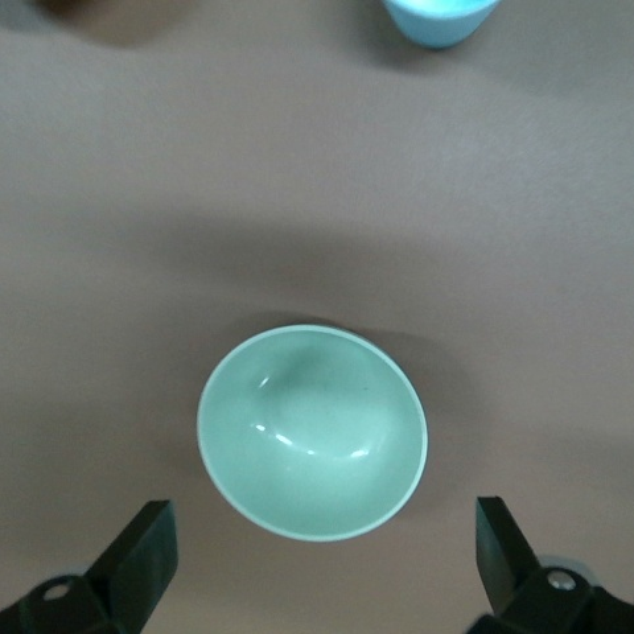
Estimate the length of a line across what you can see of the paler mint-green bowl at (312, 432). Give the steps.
True size: about 12.8 cm
Edges: (313, 325), (313, 540)
Size in pixels = 540 - 325 = 215 px
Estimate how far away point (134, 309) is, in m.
0.343
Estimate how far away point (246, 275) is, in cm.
33.0
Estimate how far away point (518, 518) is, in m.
0.348
